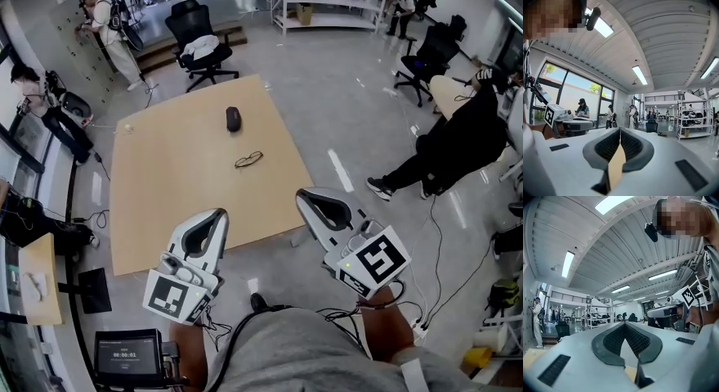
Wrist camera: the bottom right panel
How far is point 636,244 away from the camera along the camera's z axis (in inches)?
47.37

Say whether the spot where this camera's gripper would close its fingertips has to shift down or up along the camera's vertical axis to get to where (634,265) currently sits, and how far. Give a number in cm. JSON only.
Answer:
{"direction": "up", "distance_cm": 111.2}

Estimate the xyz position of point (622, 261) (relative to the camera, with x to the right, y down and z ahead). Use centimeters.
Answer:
(5.0, -108.4, 178.3)

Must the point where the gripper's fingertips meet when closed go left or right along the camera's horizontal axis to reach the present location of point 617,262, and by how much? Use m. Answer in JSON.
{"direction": "left", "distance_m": 0.144}

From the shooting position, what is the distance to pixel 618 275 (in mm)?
2531

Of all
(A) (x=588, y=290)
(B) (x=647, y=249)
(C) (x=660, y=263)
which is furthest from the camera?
(A) (x=588, y=290)

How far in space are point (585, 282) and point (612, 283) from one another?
1.441 meters

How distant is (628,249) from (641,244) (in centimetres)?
39.3

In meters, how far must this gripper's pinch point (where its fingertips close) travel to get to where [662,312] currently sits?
0.121

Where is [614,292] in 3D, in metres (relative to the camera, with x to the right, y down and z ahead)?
(-0.365, -0.099, 3.323)

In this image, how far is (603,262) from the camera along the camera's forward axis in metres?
1.723

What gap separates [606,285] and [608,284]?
0.158 meters

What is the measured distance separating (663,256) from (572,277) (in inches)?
146.81

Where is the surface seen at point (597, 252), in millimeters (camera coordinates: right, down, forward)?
(-681, -1170, 1353)

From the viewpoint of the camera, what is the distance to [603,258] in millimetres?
1600

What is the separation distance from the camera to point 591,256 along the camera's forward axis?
1448mm

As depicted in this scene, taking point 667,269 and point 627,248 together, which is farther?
point 667,269

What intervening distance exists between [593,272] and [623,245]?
1535 millimetres

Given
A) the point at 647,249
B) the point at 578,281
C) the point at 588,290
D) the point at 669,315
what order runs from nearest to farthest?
the point at 669,315 < the point at 647,249 < the point at 578,281 < the point at 588,290

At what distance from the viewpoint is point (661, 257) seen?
5.010 ft

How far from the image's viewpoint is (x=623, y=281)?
9.010ft

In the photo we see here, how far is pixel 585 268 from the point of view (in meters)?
1.866

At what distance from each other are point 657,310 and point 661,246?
6.689 feet

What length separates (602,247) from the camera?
1.248 meters

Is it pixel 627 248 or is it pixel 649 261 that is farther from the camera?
pixel 649 261

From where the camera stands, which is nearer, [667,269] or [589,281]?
[667,269]

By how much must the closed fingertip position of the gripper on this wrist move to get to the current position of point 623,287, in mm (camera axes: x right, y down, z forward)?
(114, -399, 2838)
